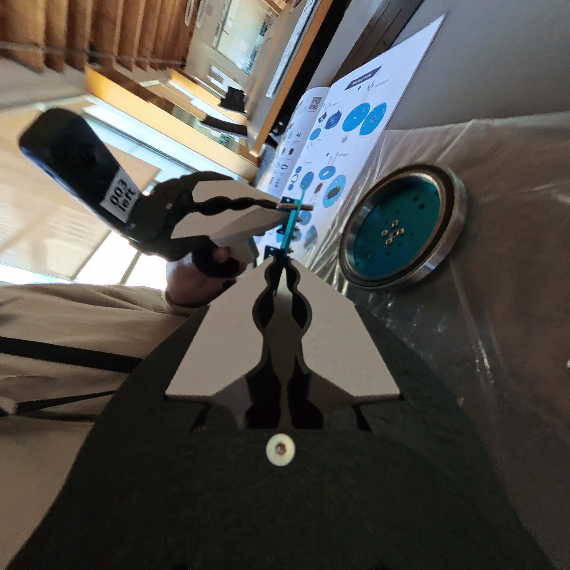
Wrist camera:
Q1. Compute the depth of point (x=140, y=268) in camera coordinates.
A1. It's roughly 90.4 in from the lens.

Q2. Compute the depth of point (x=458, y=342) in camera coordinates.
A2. It's roughly 4.8 in from the lens.

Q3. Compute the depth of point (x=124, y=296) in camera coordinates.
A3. It's roughly 14.2 in from the lens.

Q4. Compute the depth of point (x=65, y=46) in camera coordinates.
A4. It's roughly 144.9 in from the lens.

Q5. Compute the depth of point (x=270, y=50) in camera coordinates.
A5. It's roughly 66.2 in from the lens.

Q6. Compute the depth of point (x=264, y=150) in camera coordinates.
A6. It's roughly 177.2 in from the lens.

